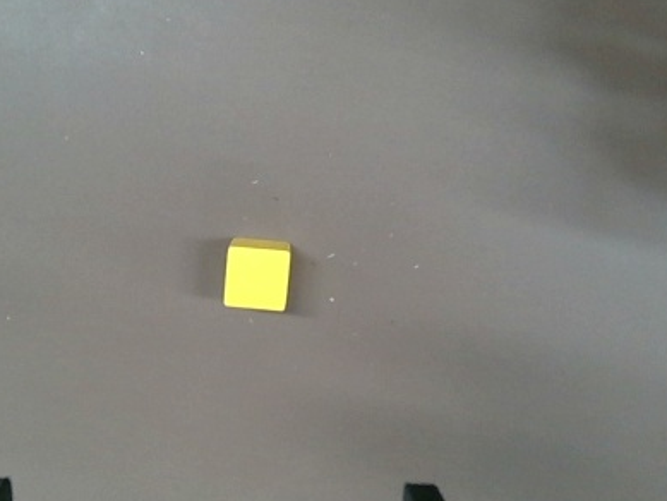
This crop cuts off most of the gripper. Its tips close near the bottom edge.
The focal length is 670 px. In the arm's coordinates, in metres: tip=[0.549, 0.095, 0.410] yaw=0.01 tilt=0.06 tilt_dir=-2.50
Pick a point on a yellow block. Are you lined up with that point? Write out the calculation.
Yellow block: pixel (259, 265)
Where the gripper would land: (263, 263)
Gap right in the picture ~ -0.003 m
Gap up in the picture ~ -0.002 m
Picture right, in the arm's axes = (cos(yaw), sin(yaw)) = (cos(0.01), sin(0.01)) = (1.000, 0.010)
Picture up, in the arm's axes = (-sin(yaw), cos(yaw)) = (-0.010, 1.000)
Move = gap right * picture right + gap up * picture up = -0.003 * (1.000, 0.010) + (-0.002) * (-0.010, 1.000) = (-0.003, -0.002) m
Goal = tip + move = (0.549, 0.095) + (-0.003, -0.002) = (0.546, 0.093) m
Distance to move = sqrt((-0.003)**2 + (-0.002)**2) = 0.004 m
Lined up (within 0.02 m)? 0.004 < 0.02, so yes
